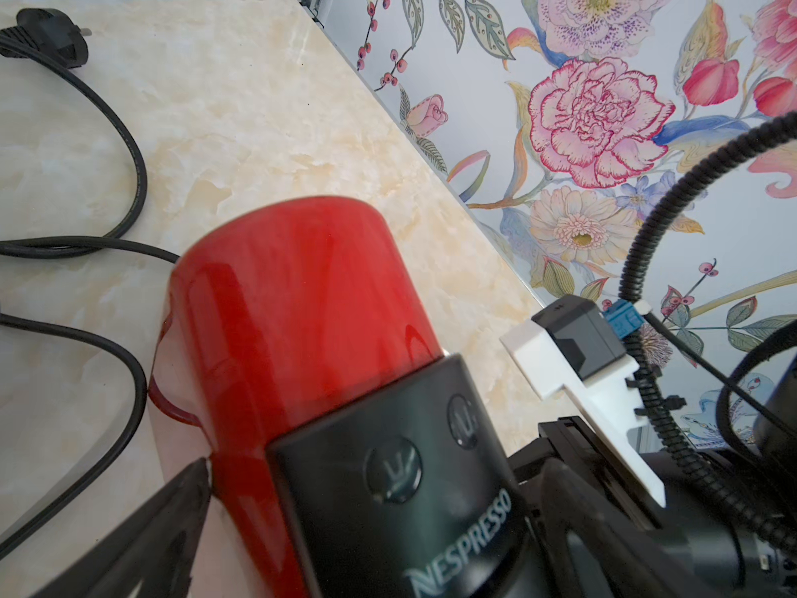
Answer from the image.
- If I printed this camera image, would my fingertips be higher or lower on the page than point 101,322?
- In the camera image, the fingertips appear lower than point 101,322.
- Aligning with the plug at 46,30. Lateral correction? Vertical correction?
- The alignment correction needed for the plug at 46,30 in the gripper's own frame is 245 mm left and 138 mm up.
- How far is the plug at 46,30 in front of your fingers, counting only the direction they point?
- The fingertips would draw level with the plug at 46,30 after a forward move of 243 mm.
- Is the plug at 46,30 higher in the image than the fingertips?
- Yes.
